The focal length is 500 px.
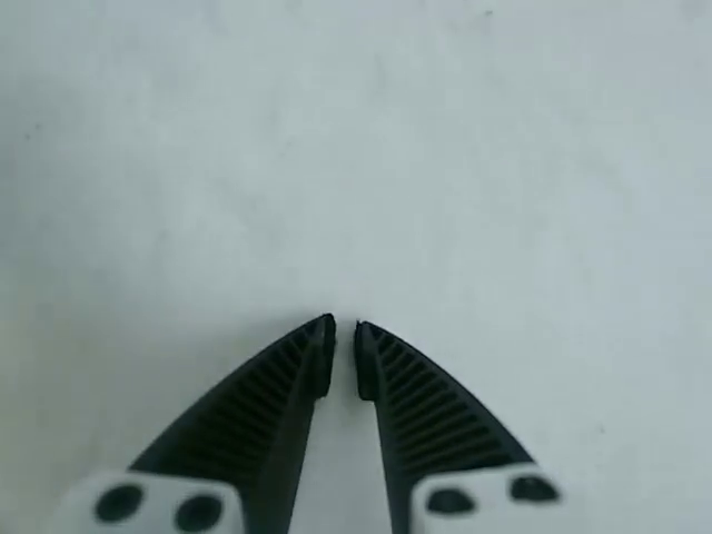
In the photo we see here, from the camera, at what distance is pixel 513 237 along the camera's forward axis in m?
0.158

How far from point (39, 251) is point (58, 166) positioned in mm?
25

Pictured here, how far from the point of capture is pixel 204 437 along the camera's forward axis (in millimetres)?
93

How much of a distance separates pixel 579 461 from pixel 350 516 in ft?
0.246

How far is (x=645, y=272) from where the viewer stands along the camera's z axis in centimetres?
16.3

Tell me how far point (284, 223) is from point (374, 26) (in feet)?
0.217

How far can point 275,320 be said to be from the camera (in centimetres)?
14.9

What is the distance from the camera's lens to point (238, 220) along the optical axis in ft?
0.481

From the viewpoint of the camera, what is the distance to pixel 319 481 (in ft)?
0.501

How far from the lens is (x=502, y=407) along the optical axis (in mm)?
158

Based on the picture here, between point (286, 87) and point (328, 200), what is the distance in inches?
1.38

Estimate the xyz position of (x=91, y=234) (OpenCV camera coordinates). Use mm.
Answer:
(-77, -9, 142)

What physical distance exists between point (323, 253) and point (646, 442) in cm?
12.2

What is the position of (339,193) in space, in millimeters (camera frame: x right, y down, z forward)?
(-8, -22, 150)

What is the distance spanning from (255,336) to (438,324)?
56mm

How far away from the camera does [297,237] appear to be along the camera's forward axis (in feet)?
0.488

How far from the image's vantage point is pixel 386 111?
153mm

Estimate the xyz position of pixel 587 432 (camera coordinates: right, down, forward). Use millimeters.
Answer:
(71, 53, 162)
